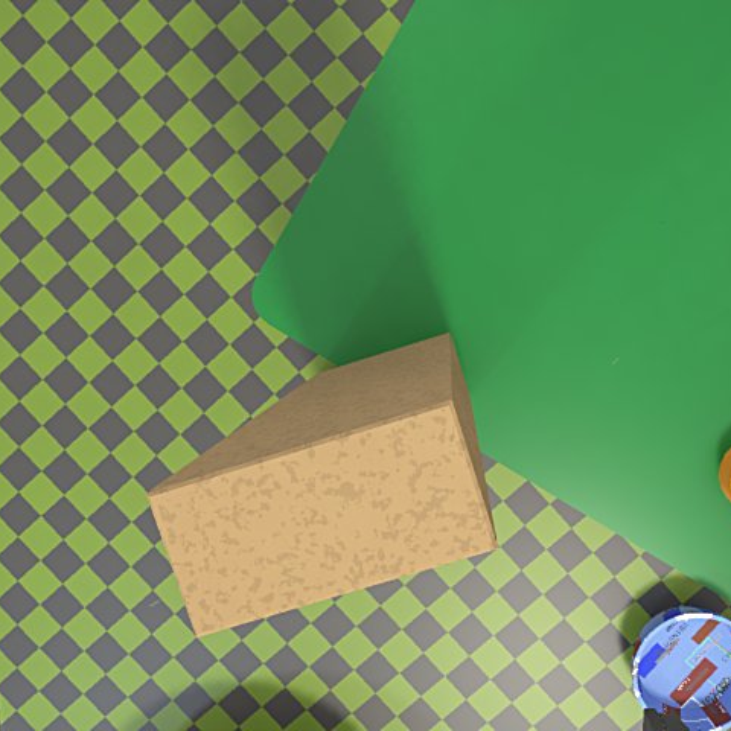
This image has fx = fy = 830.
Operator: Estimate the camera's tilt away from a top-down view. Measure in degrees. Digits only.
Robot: 8
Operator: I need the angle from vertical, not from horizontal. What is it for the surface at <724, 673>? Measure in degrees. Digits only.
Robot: 90
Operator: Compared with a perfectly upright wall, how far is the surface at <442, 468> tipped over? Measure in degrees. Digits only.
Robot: 90
